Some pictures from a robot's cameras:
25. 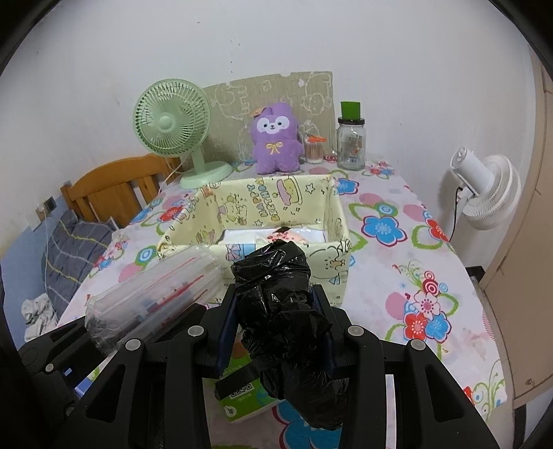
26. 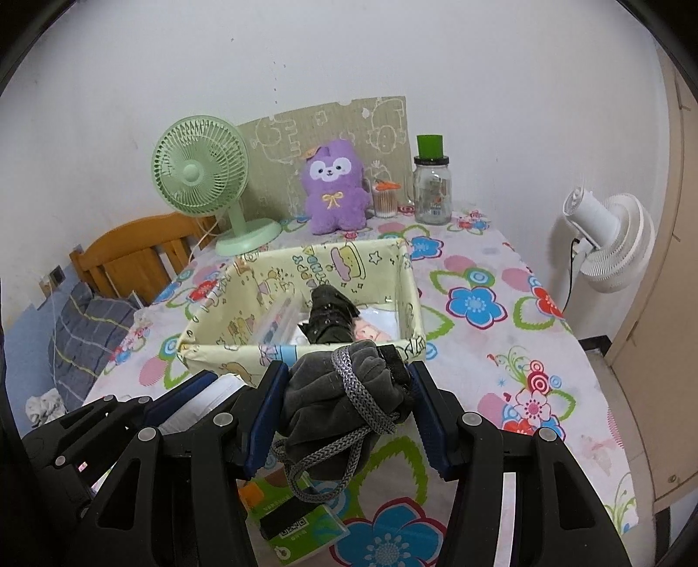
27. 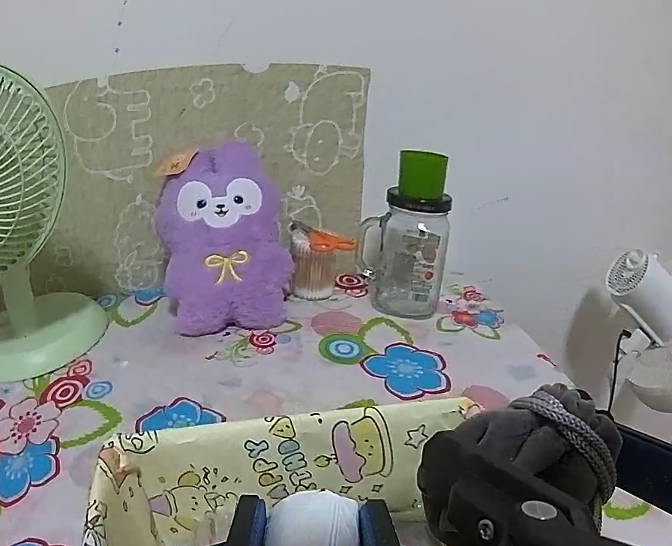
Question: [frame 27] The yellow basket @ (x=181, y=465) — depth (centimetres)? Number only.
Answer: 19.9

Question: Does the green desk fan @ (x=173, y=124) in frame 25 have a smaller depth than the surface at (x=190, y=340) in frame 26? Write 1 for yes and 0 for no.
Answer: 0

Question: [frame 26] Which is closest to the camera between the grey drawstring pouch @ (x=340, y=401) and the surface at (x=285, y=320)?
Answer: grey drawstring pouch @ (x=340, y=401)

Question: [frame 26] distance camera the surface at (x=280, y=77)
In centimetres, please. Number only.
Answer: 46.0

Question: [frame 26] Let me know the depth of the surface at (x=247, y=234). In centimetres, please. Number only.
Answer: 58.8

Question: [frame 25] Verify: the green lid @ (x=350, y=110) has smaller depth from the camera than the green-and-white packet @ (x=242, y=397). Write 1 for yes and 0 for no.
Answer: 0

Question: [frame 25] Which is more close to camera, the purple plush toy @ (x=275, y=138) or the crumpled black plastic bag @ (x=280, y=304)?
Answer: crumpled black plastic bag

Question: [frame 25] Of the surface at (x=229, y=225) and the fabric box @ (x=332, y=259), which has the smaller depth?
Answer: fabric box @ (x=332, y=259)

